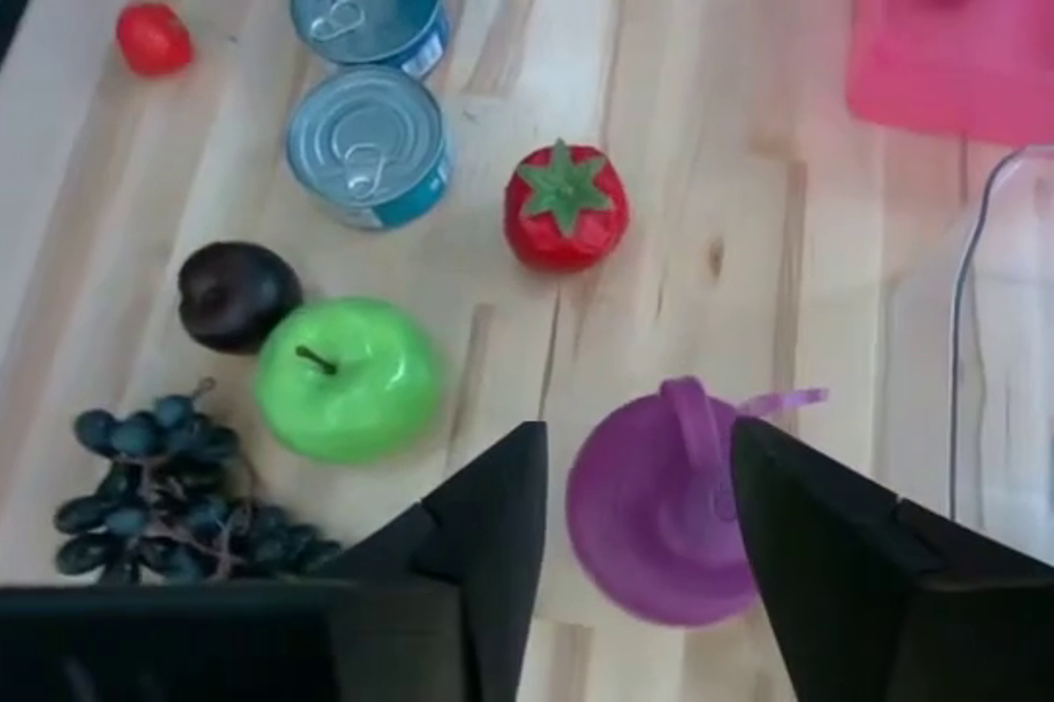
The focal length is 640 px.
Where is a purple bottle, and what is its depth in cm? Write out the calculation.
Pixel: (648, 498)
Endpoints: (635, 613), (710, 399)
Apparent size = sqrt((710 - 635)**2 + (613 - 399)**2) = 227 px
Real size ~ 5.5 cm
Depth = focal length * real size / apparent size = 640 * 5.5 / 227 = 15.5 cm
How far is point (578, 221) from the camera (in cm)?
30.0
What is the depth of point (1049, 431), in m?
0.329
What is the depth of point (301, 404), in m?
0.264
